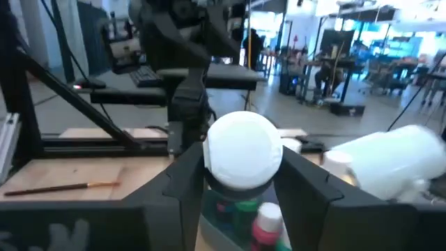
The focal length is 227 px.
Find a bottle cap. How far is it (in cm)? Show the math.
Position in the image: (242, 151)
Opposite edges: (242, 111), (242, 190)
Span in the image = 190 − 111 = 79 px
True span ≈ 3.1 cm
Distance = focal length × true span / span in the image = 227 × 3.1 / 79 = 8.9 cm
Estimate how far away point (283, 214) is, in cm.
9.0
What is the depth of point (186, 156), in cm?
9.0
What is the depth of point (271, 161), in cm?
8.5
